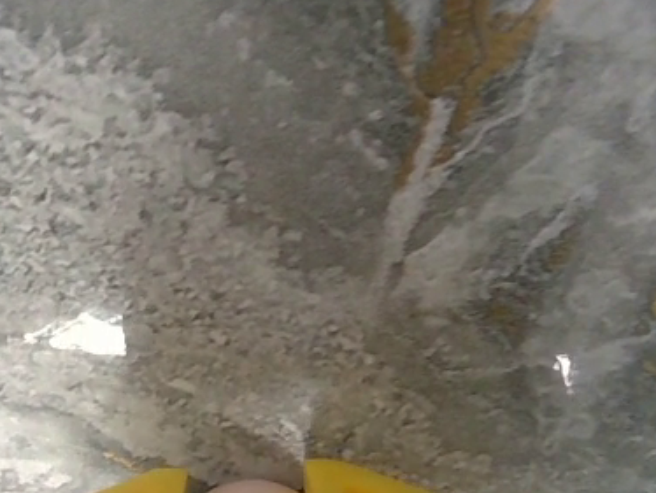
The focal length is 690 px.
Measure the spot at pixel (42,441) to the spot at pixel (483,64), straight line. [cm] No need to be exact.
approx. 8 centimetres

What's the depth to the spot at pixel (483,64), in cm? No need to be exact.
approx. 7 centimetres

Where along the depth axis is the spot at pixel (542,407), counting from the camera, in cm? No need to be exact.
approx. 9 centimetres

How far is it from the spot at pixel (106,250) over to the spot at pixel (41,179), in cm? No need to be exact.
approx. 1 centimetre

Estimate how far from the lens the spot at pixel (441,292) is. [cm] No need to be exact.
approx. 8 centimetres

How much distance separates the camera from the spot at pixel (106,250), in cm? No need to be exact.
approx. 8 centimetres

